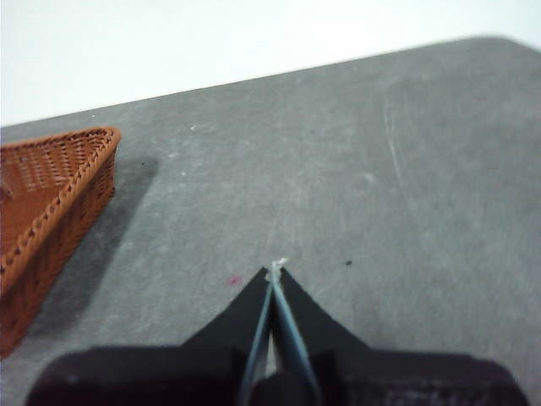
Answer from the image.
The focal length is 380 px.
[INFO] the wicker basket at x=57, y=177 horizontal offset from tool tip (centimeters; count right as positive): -26
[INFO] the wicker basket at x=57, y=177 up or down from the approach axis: down
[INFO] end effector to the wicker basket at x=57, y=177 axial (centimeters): 33
